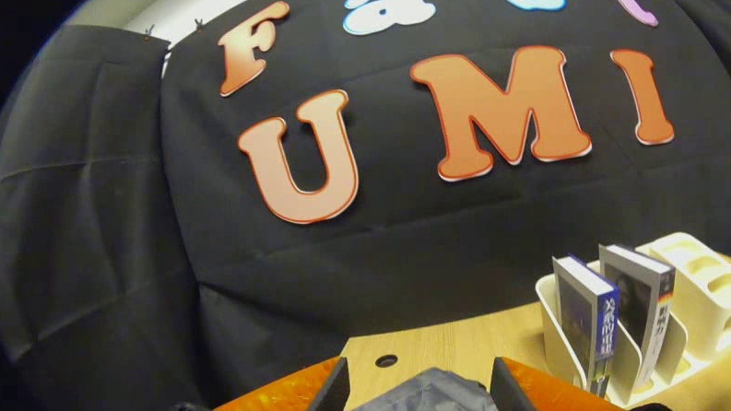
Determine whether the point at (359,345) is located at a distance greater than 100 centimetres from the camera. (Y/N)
N
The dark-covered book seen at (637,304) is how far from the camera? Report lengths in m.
0.267
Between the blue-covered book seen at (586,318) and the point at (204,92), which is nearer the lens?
blue-covered book seen at (586,318)
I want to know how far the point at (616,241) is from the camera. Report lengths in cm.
52.8
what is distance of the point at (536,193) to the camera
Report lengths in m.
0.571
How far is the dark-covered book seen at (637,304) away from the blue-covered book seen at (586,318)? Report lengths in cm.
11.3
